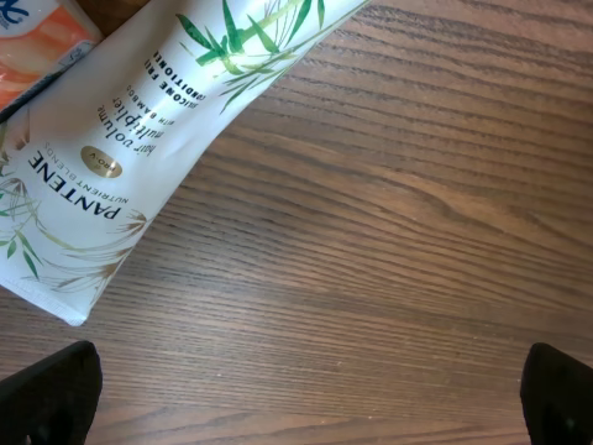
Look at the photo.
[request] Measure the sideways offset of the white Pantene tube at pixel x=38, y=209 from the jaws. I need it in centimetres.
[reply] 8.7 centimetres to the left
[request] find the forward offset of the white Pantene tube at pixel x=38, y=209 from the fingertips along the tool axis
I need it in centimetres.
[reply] 4.9 centimetres
